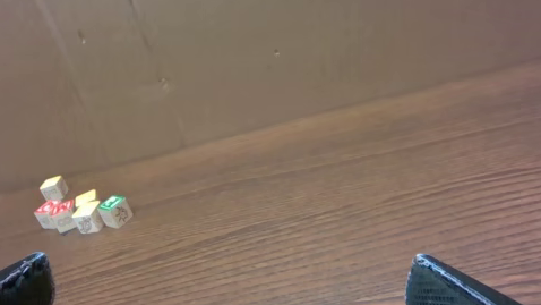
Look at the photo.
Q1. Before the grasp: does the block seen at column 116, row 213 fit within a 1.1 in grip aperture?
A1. No

